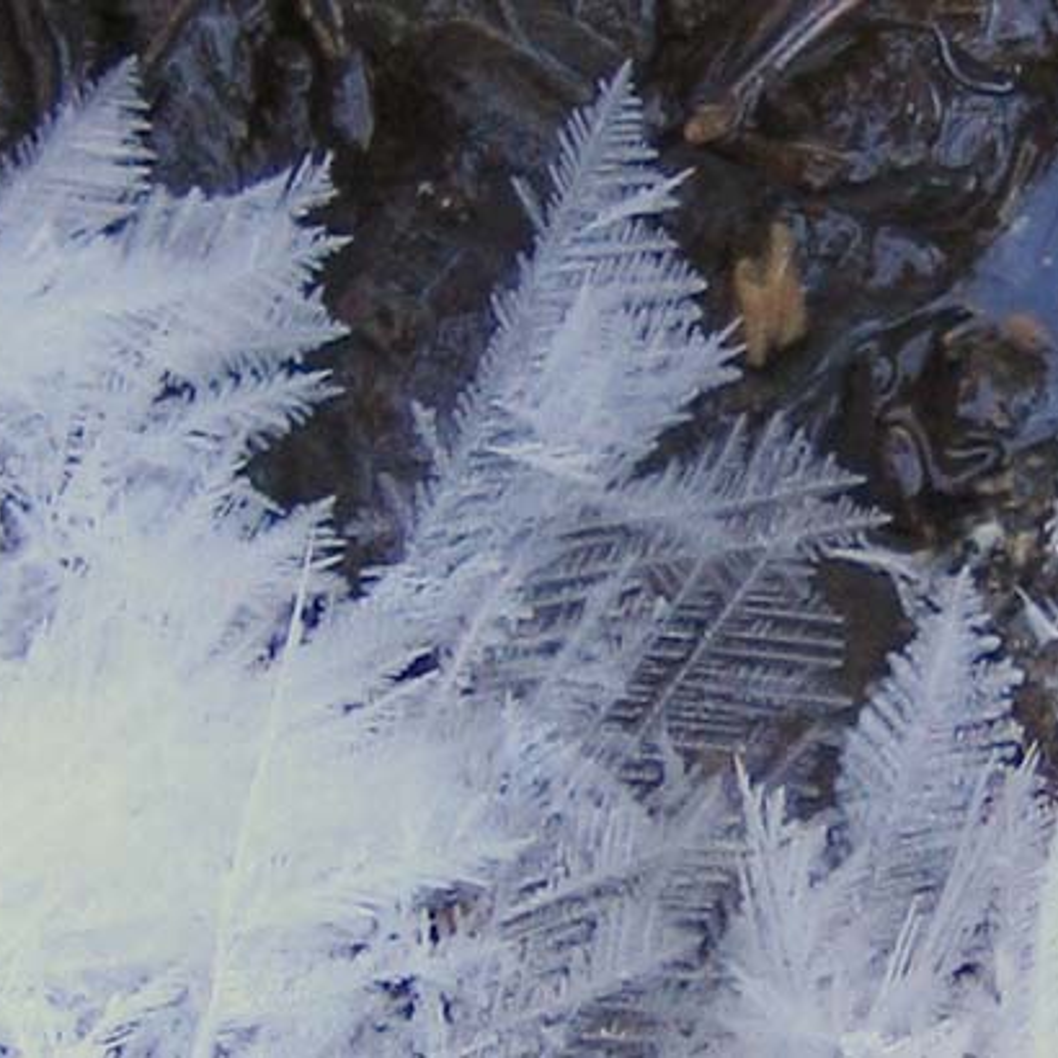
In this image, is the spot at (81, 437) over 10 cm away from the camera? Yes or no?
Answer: yes
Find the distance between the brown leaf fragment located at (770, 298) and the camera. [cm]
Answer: 29.6 cm
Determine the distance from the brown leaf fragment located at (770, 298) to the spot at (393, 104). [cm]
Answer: 4.1 cm
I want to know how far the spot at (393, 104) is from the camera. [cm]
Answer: 29.3 cm
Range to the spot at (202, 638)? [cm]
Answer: 25.9 cm
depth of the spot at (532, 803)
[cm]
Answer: 27.1 cm
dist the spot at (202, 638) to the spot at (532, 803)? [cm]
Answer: 3.4 cm
